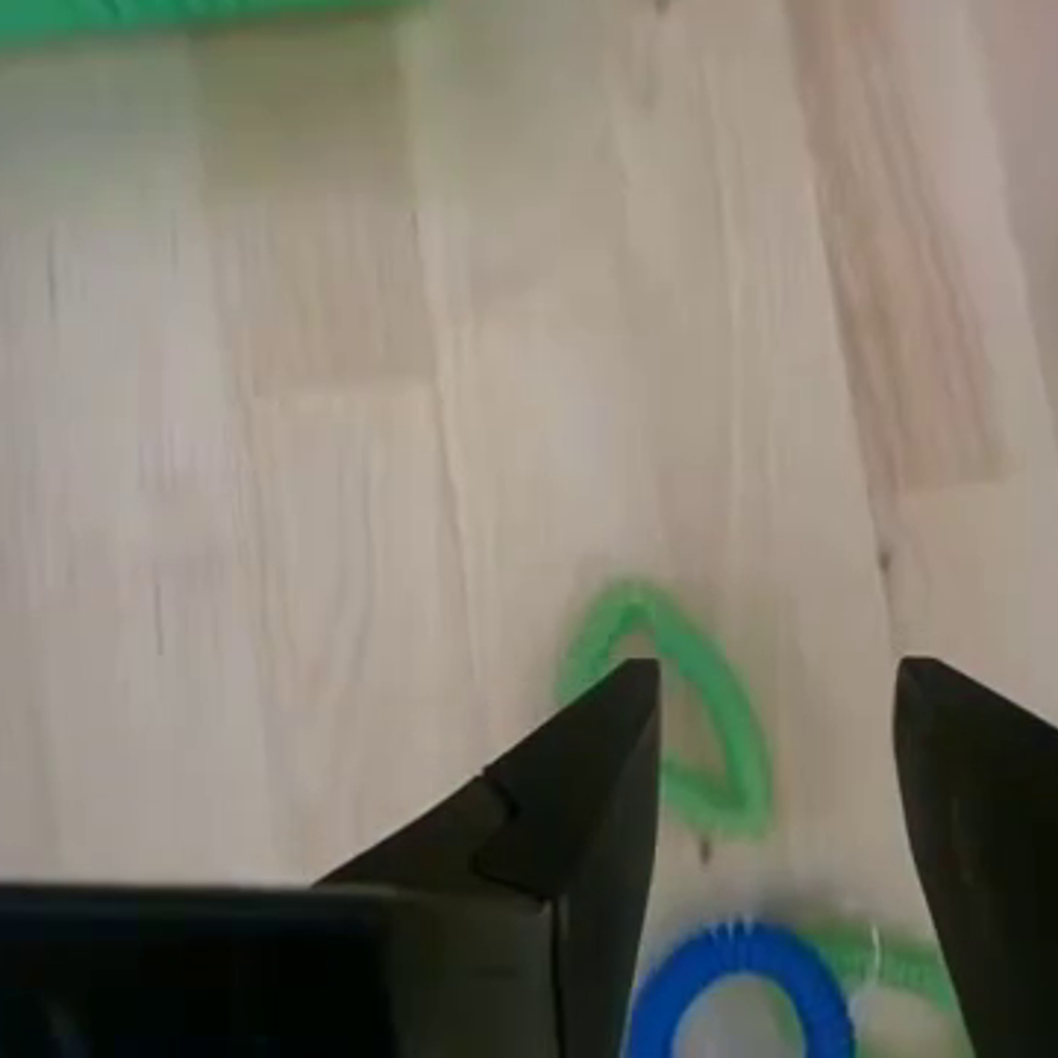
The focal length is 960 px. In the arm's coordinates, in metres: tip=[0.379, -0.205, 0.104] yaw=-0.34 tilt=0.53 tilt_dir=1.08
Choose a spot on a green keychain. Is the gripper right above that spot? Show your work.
Green keychain: pixel (671, 706)
Where the gripper would land: (672, 704)
Offset right in the picture ≈ 0.000 m
Offset up in the picture ≈ -0.001 m
Picture right, in the arm's axes = (cos(yaw), sin(yaw)) = (cos(-0.34), sin(-0.34)) = (0.943, -0.333)
Picture up, in the arm's axes = (-sin(yaw), cos(yaw)) = (0.333, 0.943)
Move = offset right · picture right + offset up · picture up = 0.000 · (0.943, -0.333) + (-0.001) · (0.333, 0.943) = (0.000, -0.001) m
New position = tip + move = (0.379, -0.205) + (0.000, -0.001) = (0.379, -0.206) m
Length of the move = √(0.000² + (-0.001)²) = 0.001 m
Lined up (within 0.02 m)? 0.001 < 0.02, so yes
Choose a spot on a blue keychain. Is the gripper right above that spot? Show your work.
Blue keychain: pixel (739, 994)
Where the gripper would land: (672, 704)
Offset right in the picture ≈ 0.014 m
Offset up in the picture ≈ -0.061 m
Picture right, in the arm's axes = (cos(yaw), sin(yaw)) = (cos(-0.34), sin(-0.34)) = (0.943, -0.333)
Picture up, in the arm's axes = (-sin(yaw), cos(yaw)) = (0.333, 0.943)
Move = offset right · picture right + offset up · picture up = 0.014 · (0.943, -0.333) + (-0.061) · (0.333, 0.943) = (-0.007, -0.062) m
New position = tip + move = (0.379, -0.205) + (-0.007, -0.062) = (0.372, -0.267) m
Length of the move = √((-0.007)² + (-0.062)²) = 0.062 m
Lined up (within 0.02 m)? 0.062 ≥ 0.02, so no
